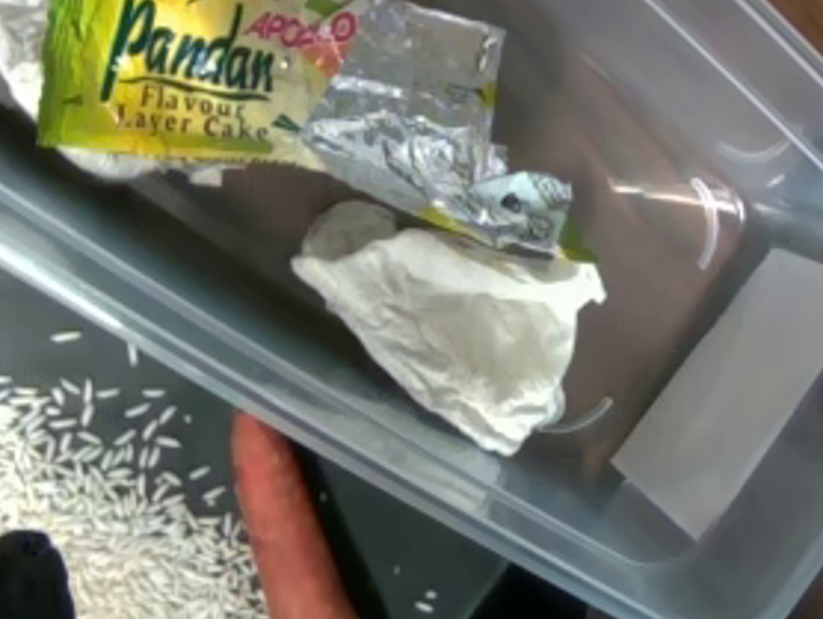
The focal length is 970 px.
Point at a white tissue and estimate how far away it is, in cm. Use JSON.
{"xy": [457, 309], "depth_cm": 26.2}
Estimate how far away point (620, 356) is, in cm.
32.7
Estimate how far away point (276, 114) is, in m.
0.241
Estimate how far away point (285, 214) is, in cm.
27.5
